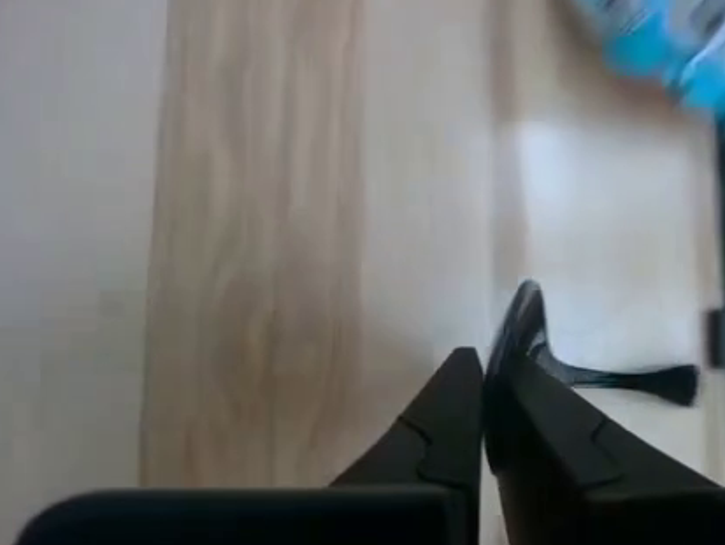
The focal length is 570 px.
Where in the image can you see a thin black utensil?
[573, 375]

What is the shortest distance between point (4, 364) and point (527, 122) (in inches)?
5.50

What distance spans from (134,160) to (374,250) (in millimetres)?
53

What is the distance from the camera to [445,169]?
14.8cm

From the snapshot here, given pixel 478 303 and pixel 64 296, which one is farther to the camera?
pixel 478 303

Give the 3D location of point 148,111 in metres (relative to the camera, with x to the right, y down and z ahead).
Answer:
(-0.040, -0.030, 0.113)

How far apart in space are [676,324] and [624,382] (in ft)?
0.129

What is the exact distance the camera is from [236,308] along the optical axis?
0.118 m

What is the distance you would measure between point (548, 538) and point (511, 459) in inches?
0.64

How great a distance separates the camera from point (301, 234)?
12.6 centimetres

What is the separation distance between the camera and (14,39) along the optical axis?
0.104 metres

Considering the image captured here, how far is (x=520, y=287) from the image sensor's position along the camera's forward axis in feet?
0.519

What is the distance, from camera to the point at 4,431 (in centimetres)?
9.7

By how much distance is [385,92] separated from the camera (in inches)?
5.55

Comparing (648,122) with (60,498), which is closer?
(60,498)

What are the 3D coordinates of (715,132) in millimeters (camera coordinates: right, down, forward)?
(151, -60, 226)

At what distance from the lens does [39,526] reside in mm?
38

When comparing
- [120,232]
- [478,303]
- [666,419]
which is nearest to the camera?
[120,232]
